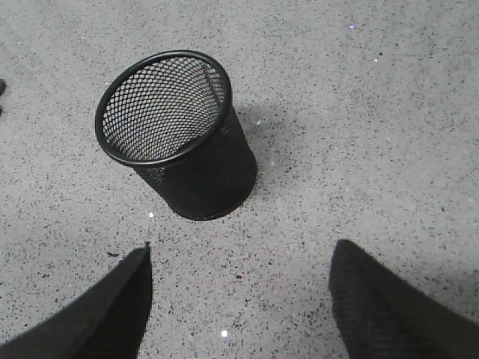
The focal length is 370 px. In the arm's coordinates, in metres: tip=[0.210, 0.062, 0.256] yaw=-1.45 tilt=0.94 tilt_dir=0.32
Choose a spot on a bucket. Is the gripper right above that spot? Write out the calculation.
Bucket: pixel (179, 138)
Going straight down, the gripper lands at: (302, 333)
Offset right in the picture ~ -0.084 m
Offset up in the picture ~ 0.155 m
Picture right, in the arm's axes = (cos(yaw), sin(yaw)) = (cos(-1.45), sin(-1.45)) = (0.121, -0.993)
Picture up, in the arm's axes = (-sin(yaw), cos(yaw)) = (0.993, 0.121)
Move = offset right * picture right + offset up * picture up = -0.084 * (0.121, -0.993) + 0.155 * (0.993, 0.121) = (0.144, 0.102) m
New position = tip + move = (0.210, 0.062) + (0.144, 0.102) = (0.354, 0.164) m
Length of the move = sqrt(0.144**2 + 0.102**2) = 0.176 m
Lined up (within 0.02 m)? 0.176 >= 0.02, so no
